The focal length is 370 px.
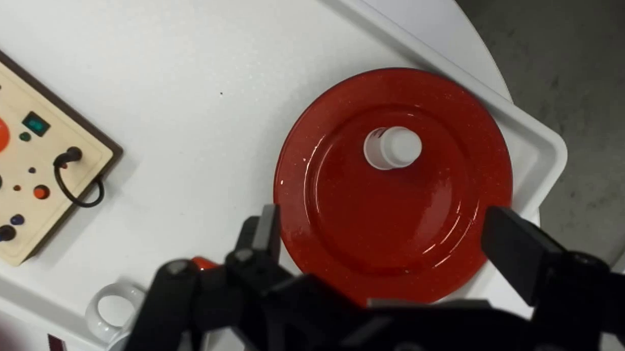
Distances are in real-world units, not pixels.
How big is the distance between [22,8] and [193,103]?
0.18 meters

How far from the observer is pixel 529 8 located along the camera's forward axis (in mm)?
1231

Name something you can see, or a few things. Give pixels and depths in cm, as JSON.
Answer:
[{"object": "red plate", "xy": [441, 194], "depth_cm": 42.0}]

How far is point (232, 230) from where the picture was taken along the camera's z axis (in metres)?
0.40

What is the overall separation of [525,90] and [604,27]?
1.093 ft

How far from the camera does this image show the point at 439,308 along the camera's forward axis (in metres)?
0.10

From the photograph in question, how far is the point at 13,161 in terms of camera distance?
0.35m

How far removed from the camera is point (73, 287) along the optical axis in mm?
395

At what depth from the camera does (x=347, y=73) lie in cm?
39.2

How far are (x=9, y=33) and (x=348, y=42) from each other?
13.02 inches

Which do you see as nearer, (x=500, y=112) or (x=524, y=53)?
(x=500, y=112)

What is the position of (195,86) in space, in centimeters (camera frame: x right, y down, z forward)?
(-12.0, -9.1, 37.9)

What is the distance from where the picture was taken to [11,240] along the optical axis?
1.183ft

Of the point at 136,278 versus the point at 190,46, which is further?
the point at 136,278

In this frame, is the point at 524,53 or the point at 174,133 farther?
the point at 524,53

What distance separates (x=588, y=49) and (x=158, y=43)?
4.743 ft

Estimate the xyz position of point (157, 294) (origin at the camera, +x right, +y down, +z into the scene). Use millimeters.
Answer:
(-40, 31, 96)

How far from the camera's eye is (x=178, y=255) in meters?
0.40
